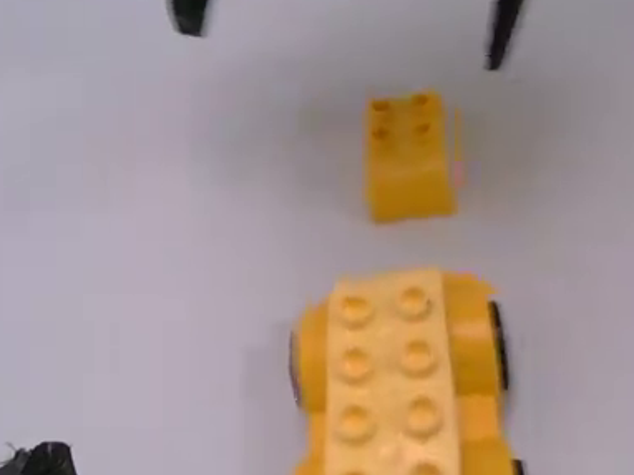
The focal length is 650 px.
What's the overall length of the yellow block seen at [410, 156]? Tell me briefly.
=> At its longest, the yellow block seen at [410, 156] measures roughly 48 millimeters.
